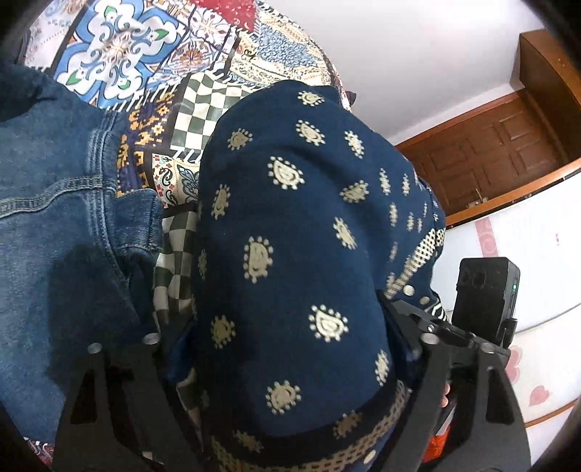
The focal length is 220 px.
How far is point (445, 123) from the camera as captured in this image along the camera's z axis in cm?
152.4

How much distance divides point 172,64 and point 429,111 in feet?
7.017

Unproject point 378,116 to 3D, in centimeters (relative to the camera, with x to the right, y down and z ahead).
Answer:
(72.6, -99.2, 156.8)

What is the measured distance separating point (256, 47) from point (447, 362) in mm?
349

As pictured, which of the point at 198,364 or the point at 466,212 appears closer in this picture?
the point at 198,364

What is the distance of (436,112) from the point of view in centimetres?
150.7

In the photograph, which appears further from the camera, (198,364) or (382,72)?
(382,72)

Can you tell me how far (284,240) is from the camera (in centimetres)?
6.9

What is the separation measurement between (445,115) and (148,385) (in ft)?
7.880

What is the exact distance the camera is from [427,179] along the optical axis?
166.7cm

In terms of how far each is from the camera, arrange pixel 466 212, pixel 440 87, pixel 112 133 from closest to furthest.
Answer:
pixel 112 133 < pixel 466 212 < pixel 440 87

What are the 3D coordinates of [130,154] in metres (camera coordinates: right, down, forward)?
(-0.121, -0.061, 0.127)

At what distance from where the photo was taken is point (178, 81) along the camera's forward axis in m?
0.151

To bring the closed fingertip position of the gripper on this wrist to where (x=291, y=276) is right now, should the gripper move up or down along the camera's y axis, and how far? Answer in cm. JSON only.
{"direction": "up", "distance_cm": 2.3}

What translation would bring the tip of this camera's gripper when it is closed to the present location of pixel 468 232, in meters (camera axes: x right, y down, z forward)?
(0.979, -0.052, 0.818)

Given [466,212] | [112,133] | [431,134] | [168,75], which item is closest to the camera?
[112,133]

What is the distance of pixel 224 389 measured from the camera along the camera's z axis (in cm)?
5.7

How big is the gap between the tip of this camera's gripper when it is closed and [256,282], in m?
0.069

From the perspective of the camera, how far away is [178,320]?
8.2cm

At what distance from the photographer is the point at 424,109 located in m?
1.463

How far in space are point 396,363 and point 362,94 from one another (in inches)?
66.14

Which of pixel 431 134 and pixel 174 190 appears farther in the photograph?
pixel 431 134

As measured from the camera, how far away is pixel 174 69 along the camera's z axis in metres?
0.168

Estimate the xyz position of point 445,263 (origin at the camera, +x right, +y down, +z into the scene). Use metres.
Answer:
(0.845, 0.154, 1.003)

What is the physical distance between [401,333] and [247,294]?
0.059m

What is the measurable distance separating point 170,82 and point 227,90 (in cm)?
6.1

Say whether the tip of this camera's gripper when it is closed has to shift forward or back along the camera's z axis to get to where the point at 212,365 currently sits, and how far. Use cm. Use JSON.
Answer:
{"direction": "back", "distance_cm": 6.5}
